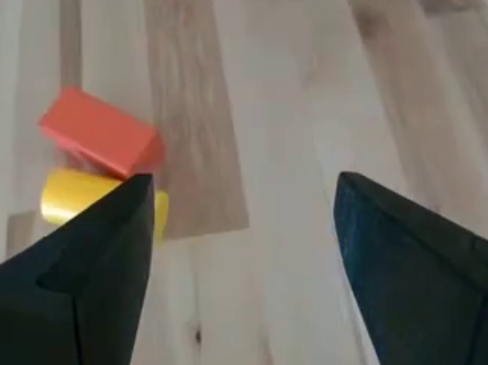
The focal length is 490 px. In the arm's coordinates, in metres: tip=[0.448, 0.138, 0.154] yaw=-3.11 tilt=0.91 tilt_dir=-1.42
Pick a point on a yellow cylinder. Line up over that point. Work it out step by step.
Yellow cylinder: pixel (79, 194)
Spot straight below the gripper: (267, 310)
Error right in the picture ≈ -0.092 m
Error up in the picture ≈ 0.053 m
Picture right, in the arm's axes = (cos(yaw), sin(yaw)) = (cos(-3.11), sin(-3.11)) = (-1.000, -0.032)
Picture up, in the arm's axes = (-sin(yaw), cos(yaw)) = (0.032, -1.000)
Move = error right × picture right + error up × picture up = -0.092 × (-1.000, -0.032) + 0.053 × (0.032, -1.000) = (0.094, -0.050) m
Target = tip + move = (0.448, 0.138) + (0.094, -0.050) = (0.542, 0.088) m
Length of the move = √(0.094² + (-0.050)²) = 0.106 m
Lined up to begin with (within 0.02 m)? 0.106 ≥ 0.02, so no
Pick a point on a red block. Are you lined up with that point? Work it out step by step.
Red block: pixel (99, 132)
Spot straight below the gripper: (267, 310)
Error right in the picture ≈ -0.083 m
Error up in the picture ≈ 0.085 m
Picture right, in the arm's axes = (cos(yaw), sin(yaw)) = (cos(-3.11), sin(-3.11)) = (-1.000, -0.032)
Picture up, in the arm's axes = (-sin(yaw), cos(yaw)) = (0.032, -1.000)
Move = error right × picture right + error up × picture up = -0.083 × (-1.000, -0.032) + 0.085 × (0.032, -1.000) = (0.086, -0.082) m
Target = tip + move = (0.448, 0.138) + (0.086, -0.082) = (0.534, 0.056) m
Length of the move = √(0.086² + (-0.082)²) = 0.119 m
Lined up (within 0.02 m)? 0.119 ≥ 0.02, so no
